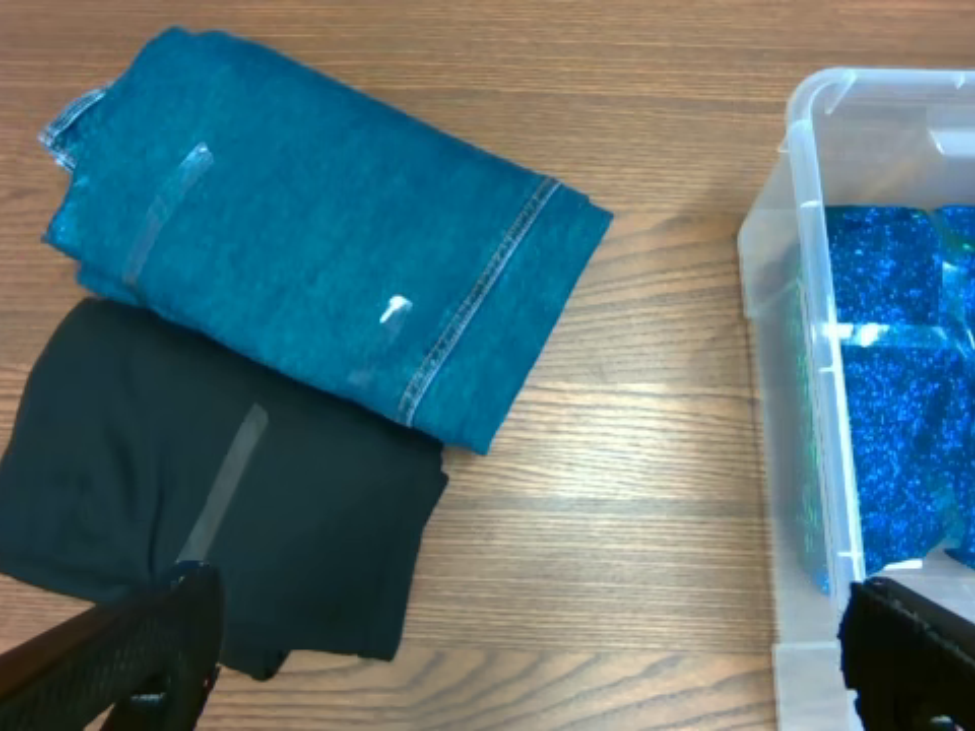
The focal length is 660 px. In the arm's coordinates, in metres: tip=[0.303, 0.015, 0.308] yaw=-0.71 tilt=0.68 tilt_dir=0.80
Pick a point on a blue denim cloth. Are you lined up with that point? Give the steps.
Blue denim cloth: at (277, 212)
Spot straight below the gripper: (509, 537)
Offset right in the image ≈ -0.139 m
Offset up in the image ≈ 0.183 m
Image right, in the arm's axes = (cos(yaw), sin(yaw)) = (cos(-0.71), sin(-0.71)) = (0.758, -0.652)
Image up, in the arm's axes = (-sin(yaw), cos(yaw)) = (0.652, 0.758)
Move = offset right × image right + offset up × image up = -0.139 × (0.758, -0.652) + 0.183 × (0.652, 0.758) = (0.014, 0.229) m
New position = tip + move = (0.303, 0.015) + (0.014, 0.229) = (0.317, 0.244) m
Length of the move = √(0.014² + 0.229²) = 0.229 m
Lined up (within 0.02 m)? 0.229 ≥ 0.02, so no
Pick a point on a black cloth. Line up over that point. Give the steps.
Black cloth: at (141, 394)
Spot straight below the gripper: (509, 537)
Offset right in the image ≈ -0.211 m
Offset up in the image ≈ 0.077 m
Image right, in the arm's axes = (cos(yaw), sin(yaw)) = (cos(-0.71), sin(-0.71)) = (0.758, -0.652)
Image up, in the arm's axes = (-sin(yaw), cos(yaw)) = (0.652, 0.758)
Move = offset right × image right + offset up × image up = -0.211 × (0.758, -0.652) + 0.077 × (0.652, 0.758) = (-0.110, 0.196) m
New position = tip + move = (0.303, 0.015) + (-0.110, 0.196) = (0.193, 0.211) m
Length of the move = √((-0.110)² + 0.196²) = 0.225 m
Already lined up (within 0.02 m)? 0.225 ≥ 0.02, so no
